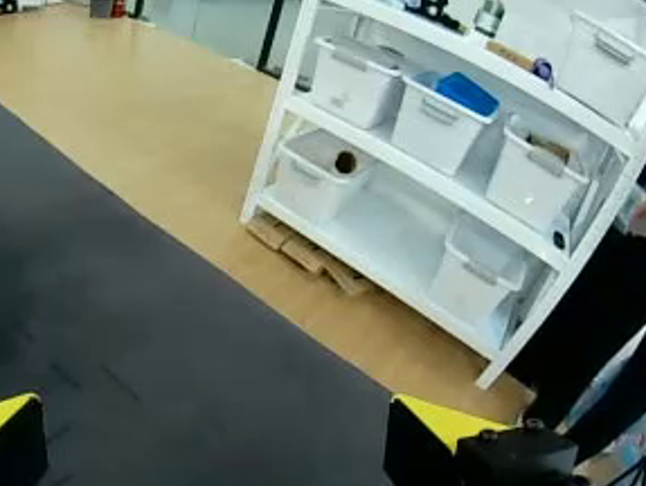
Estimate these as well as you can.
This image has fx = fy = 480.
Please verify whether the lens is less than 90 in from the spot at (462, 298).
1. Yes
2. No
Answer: 1
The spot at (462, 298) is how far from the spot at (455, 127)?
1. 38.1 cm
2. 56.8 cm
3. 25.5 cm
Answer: 2
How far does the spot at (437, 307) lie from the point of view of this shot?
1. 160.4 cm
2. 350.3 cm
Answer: 1
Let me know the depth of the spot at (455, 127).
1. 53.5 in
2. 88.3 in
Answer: 1
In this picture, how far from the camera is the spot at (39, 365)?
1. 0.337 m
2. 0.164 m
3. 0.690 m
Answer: 1
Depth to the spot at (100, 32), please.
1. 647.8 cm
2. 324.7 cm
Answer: 2
